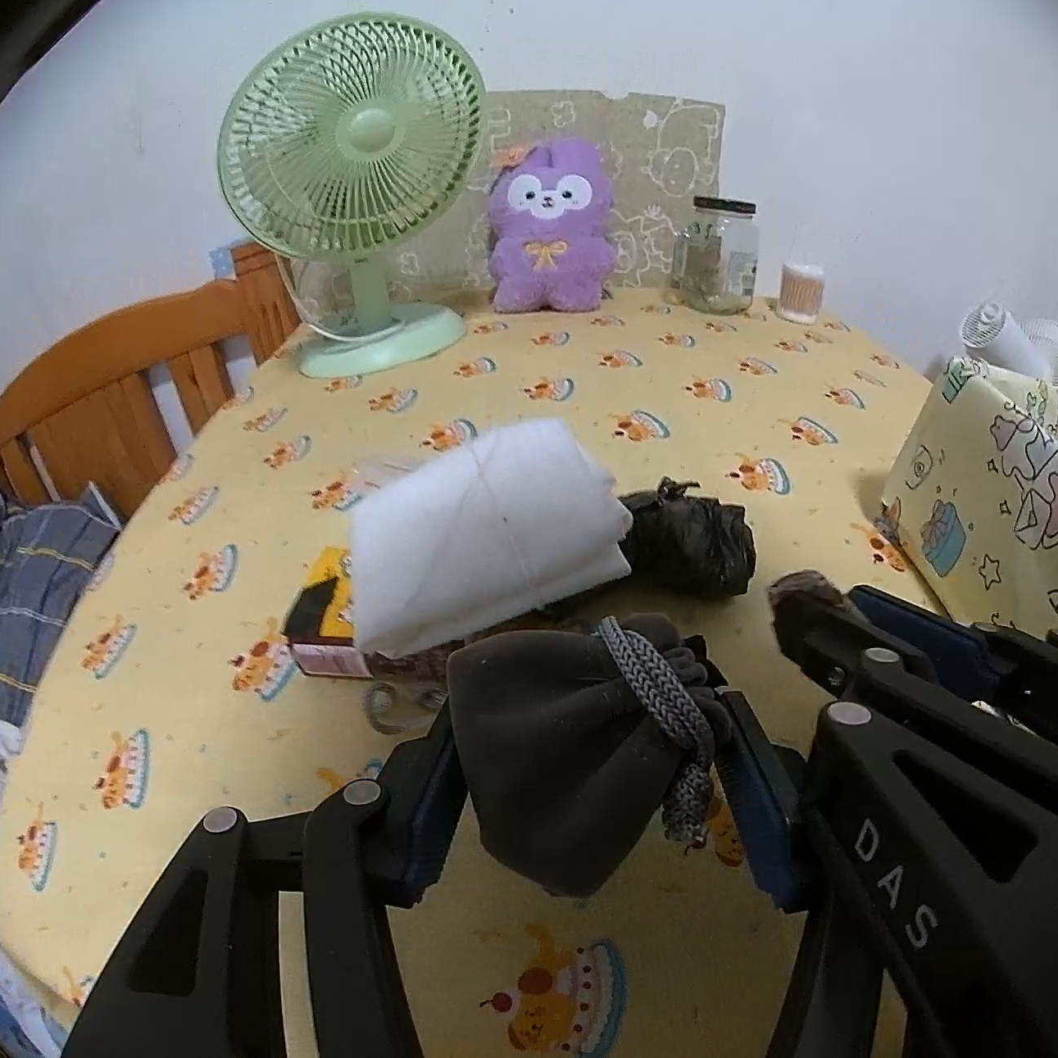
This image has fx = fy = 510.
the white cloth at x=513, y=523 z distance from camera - 149 mm
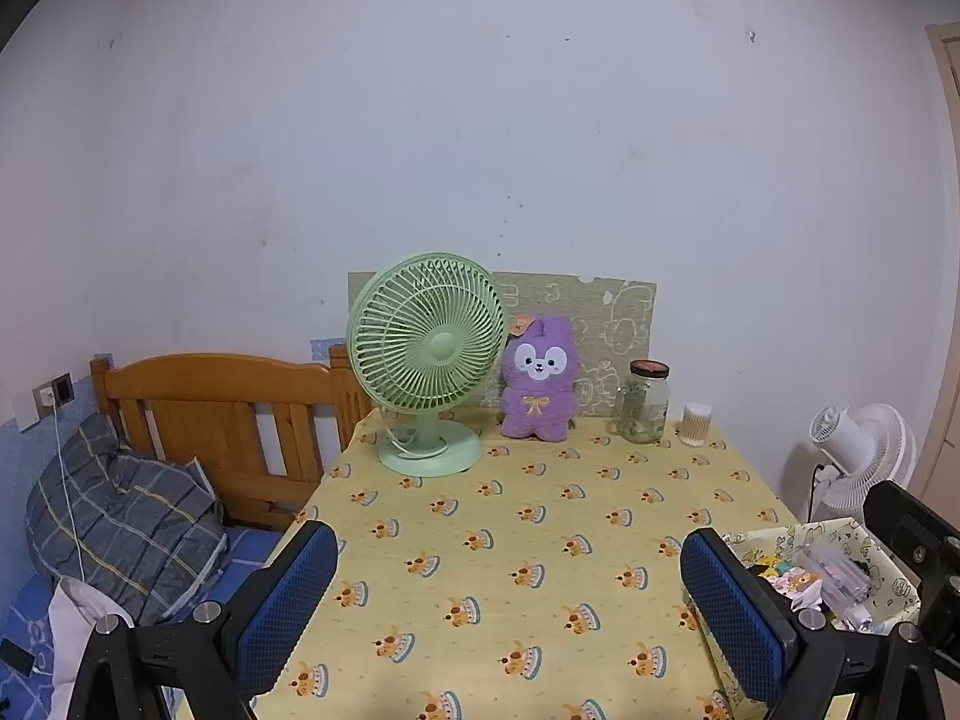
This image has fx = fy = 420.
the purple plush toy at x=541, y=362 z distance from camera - 719 mm
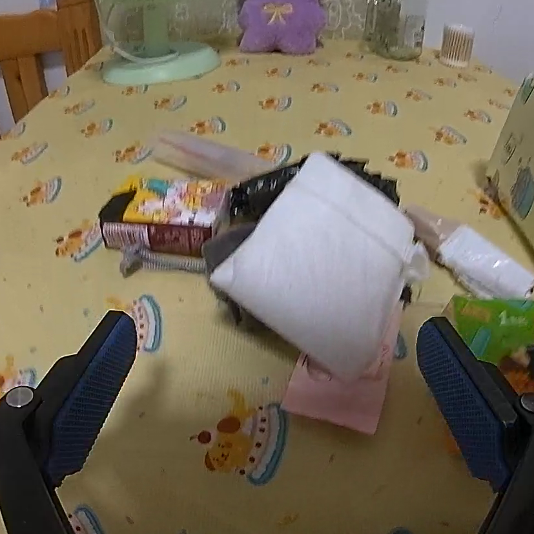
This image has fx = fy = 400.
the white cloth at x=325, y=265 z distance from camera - 155 mm
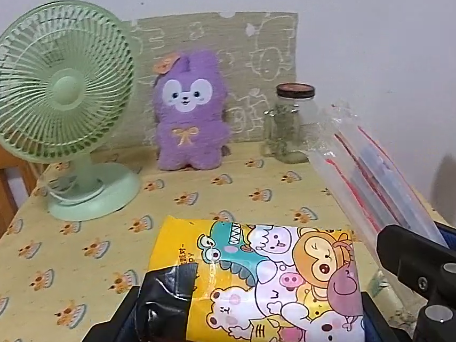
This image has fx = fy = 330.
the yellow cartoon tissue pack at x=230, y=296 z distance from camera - 101 mm
